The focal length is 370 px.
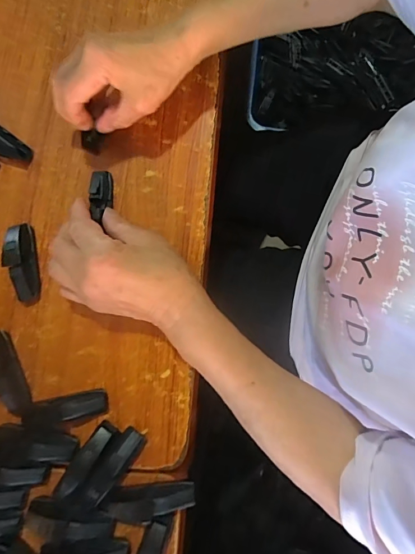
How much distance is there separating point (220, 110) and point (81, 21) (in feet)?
0.624

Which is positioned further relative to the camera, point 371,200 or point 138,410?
point 138,410

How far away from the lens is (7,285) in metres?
0.415

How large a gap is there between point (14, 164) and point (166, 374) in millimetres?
264

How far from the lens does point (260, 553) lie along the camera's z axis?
0.720m

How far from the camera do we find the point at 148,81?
1.068 feet

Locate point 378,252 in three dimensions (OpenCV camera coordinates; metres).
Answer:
(0.140, -0.021, 0.286)

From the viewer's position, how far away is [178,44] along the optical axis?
31.4cm

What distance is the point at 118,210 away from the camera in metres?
0.394

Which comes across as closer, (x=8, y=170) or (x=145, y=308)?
(x=145, y=308)

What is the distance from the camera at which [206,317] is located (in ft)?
1.105

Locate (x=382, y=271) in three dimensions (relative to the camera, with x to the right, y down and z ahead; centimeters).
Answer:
(13.8, -0.6, 27.7)

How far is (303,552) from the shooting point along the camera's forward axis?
2.318 ft

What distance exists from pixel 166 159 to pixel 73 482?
0.297 metres

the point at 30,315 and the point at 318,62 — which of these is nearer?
the point at 30,315

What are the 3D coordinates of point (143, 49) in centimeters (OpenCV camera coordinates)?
(-5.5, -19.8, 30.8)

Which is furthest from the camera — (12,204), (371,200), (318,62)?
(318,62)

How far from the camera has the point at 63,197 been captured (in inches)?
16.02

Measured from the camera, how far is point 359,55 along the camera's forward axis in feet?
2.378

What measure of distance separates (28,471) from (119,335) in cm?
12.9

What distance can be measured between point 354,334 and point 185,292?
144mm

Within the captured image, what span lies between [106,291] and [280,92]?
580mm

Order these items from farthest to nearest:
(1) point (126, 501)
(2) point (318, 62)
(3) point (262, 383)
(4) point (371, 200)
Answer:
1. (2) point (318, 62)
2. (1) point (126, 501)
3. (3) point (262, 383)
4. (4) point (371, 200)
